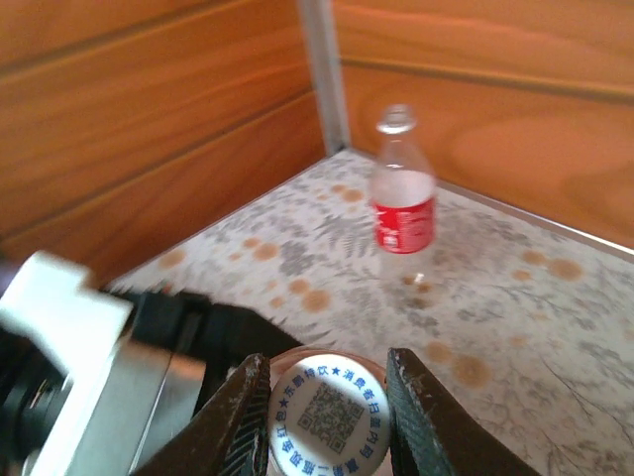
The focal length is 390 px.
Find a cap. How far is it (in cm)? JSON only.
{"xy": [329, 409], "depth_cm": 6.6}
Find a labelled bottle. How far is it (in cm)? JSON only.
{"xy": [403, 178], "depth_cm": 38.3}
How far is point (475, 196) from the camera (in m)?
0.65
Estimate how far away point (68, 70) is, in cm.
54.8
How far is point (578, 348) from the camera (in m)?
0.41
